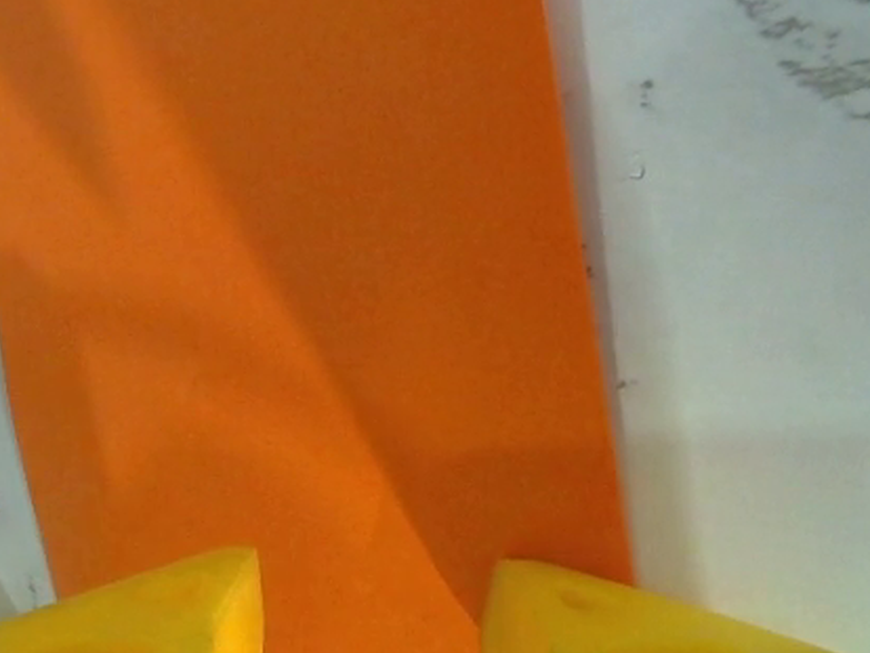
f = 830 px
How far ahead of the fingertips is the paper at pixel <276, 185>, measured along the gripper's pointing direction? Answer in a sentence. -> Counting only the direction the gripper points, the paper at pixel <276, 185> is ahead of the jaw tips by 1.0 inches.
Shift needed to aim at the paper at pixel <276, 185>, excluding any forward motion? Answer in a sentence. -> The lateral and vertical move bringing the gripper in line with the paper at pixel <276, 185> is 0.5 inches to the left and 1.6 inches up.
